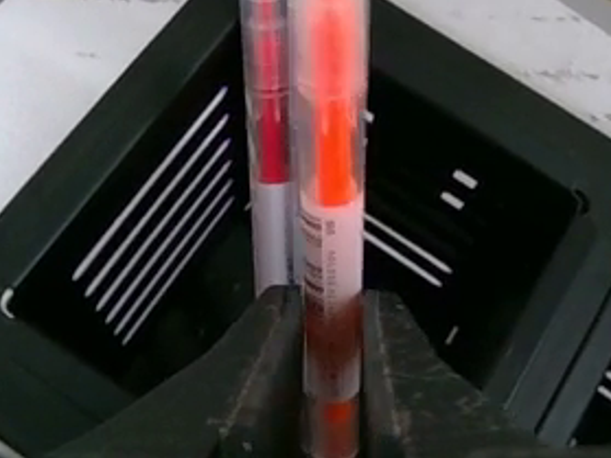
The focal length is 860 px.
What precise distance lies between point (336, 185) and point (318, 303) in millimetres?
19

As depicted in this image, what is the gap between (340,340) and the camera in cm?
13.6

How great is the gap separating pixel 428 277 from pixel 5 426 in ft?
0.41

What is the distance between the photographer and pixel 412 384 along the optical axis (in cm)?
9.8

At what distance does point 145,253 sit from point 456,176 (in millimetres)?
73

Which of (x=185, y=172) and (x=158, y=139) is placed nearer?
(x=158, y=139)

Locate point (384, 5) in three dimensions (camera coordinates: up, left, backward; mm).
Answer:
(45, -16, -170)

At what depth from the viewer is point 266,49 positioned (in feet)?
0.53

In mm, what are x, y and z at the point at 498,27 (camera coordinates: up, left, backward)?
(78, -74, -324)

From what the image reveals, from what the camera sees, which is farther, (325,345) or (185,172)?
(185,172)

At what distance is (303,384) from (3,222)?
2.32 inches

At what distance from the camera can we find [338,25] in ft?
0.42

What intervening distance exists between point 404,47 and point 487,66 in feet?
0.06

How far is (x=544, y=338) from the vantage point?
0.485ft

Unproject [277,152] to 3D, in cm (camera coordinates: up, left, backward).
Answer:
(1.6, 0.6, -17.5)

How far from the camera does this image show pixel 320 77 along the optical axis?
13.1 cm

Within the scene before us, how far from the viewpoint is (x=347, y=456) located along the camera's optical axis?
0.14m

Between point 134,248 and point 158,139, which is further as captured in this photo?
point 134,248

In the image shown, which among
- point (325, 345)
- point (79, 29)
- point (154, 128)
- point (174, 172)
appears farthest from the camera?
point (79, 29)

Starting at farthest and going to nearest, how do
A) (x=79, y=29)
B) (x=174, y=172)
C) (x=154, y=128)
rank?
1. (x=79, y=29)
2. (x=174, y=172)
3. (x=154, y=128)

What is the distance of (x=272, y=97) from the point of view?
0.553 ft

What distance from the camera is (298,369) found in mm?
135
